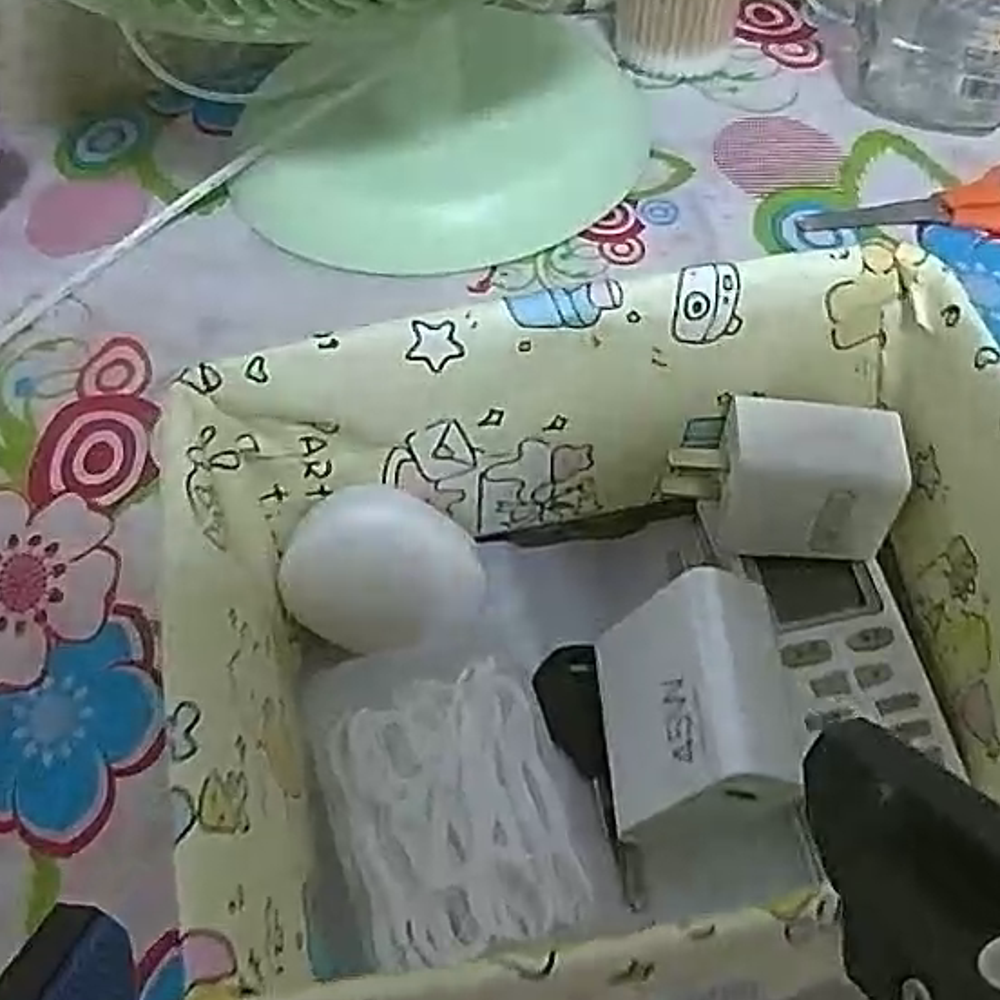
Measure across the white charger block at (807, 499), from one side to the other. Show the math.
Real span ≈ 4.2 cm
Edges: (802, 557), (816, 402)
Apparent span = √((816 - 802)² + (557 - 402)²) = 156 px
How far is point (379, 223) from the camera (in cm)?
39.5
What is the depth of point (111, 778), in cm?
30.2
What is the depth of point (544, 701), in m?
0.30
